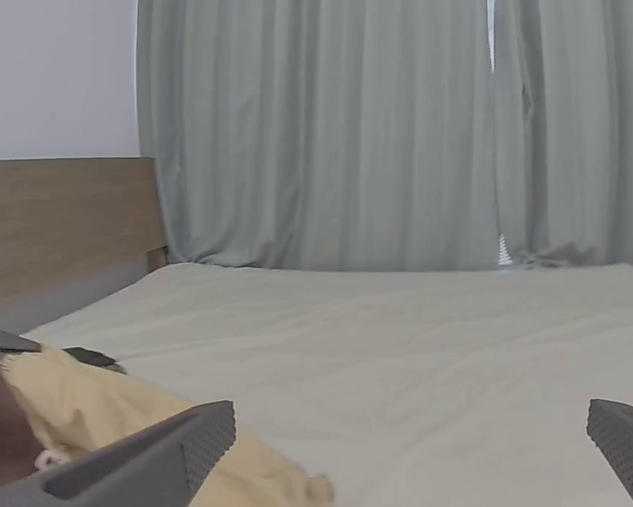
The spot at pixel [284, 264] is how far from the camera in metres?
Looks like 1.67m.
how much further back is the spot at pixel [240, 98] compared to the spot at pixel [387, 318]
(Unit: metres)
About 0.49m.
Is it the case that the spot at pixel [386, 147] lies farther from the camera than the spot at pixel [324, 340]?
yes
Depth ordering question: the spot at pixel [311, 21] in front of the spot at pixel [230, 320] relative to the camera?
no
